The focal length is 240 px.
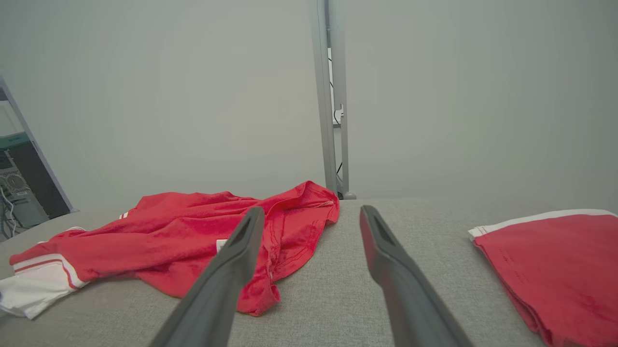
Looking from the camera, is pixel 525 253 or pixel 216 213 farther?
pixel 216 213

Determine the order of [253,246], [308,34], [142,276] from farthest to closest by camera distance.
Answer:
[308,34] → [142,276] → [253,246]

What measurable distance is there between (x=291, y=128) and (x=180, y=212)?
0.397 metres

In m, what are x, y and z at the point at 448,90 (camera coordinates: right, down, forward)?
(0.338, -0.251, 0.574)

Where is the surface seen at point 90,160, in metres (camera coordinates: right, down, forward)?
(-0.722, -0.108, 0.761)

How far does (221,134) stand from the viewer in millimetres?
685

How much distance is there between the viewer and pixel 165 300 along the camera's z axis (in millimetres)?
245

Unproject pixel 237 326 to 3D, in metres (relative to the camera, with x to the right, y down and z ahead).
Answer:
(-0.065, 0.119, 0.211)

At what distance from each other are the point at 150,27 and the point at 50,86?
0.388m

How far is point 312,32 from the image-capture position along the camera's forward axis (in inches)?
21.91

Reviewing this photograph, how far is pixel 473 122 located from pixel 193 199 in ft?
2.196

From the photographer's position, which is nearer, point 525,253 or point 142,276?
point 525,253

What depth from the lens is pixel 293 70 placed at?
59.6cm

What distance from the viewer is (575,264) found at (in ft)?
0.635

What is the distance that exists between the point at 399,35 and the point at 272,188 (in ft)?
1.703

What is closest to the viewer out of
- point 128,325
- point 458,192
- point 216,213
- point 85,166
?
point 128,325

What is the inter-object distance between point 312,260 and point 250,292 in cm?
8.3

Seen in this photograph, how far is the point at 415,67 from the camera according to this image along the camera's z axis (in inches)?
22.15

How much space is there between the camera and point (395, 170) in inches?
26.96

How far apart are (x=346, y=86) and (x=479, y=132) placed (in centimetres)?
36.4

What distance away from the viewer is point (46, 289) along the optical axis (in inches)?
10.82

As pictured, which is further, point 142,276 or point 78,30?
point 78,30

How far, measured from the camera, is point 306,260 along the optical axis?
0.278m
